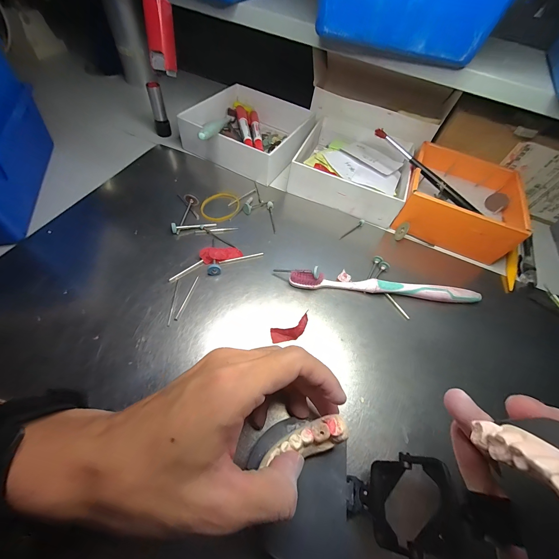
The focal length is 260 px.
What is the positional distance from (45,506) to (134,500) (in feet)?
0.11

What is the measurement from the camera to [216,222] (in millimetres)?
274

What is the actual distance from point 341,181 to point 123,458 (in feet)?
0.94

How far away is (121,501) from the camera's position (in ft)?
0.33

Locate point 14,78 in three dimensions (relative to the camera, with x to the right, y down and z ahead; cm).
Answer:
(-24.6, -18.6, 23.9)

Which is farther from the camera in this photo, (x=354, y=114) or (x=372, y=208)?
(x=354, y=114)

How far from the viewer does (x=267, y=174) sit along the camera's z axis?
307mm

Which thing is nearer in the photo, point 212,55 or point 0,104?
point 0,104

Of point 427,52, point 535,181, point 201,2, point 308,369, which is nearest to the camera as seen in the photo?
point 308,369

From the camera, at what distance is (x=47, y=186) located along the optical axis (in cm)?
28.7

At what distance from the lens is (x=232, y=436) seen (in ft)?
0.38

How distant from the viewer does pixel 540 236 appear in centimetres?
35.1

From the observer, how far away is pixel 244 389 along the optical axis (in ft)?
0.38

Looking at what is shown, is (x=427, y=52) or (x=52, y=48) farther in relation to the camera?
(x=52, y=48)

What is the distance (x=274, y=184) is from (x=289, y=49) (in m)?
0.38

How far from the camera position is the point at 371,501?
0.487ft

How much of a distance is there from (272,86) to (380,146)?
12.78 inches

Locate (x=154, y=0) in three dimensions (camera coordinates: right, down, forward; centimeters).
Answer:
(-8.8, -19.7, 18.2)

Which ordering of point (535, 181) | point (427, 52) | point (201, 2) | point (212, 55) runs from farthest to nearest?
point (212, 55) > point (535, 181) > point (201, 2) > point (427, 52)

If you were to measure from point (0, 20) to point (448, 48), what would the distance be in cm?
64.6

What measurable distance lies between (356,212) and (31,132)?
35.4 cm

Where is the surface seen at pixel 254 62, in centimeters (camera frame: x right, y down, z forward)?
(-4.8, -41.6, 49.3)

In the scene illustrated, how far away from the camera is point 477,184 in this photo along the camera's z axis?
12.90 inches
